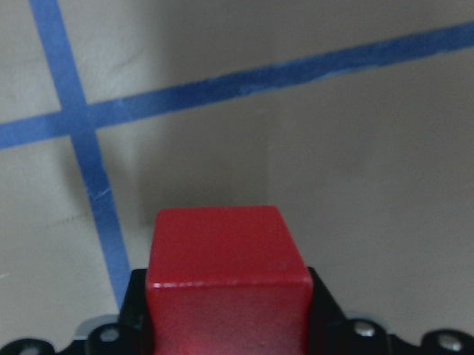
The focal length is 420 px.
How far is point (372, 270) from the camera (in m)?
0.19
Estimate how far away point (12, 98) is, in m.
0.15
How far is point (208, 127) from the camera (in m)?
0.16
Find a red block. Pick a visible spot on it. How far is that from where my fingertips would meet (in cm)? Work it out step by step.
Where the fingertips would meet: at (221, 290), depth ≈ 16.0 cm
Red block: at (229, 285), depth ≈ 12.1 cm
Ahead = object depth − fingertip depth = 12.1 − 16.0 = -3.9 cm
Right of the fingertips ≈ -0.1 cm
Down from the fingertips ≈ -1.5 cm
Distance = √(ahead² + right² + down²) = √((-3.9)² + (-0.1)² + (-1.5)²) = 4.2 cm
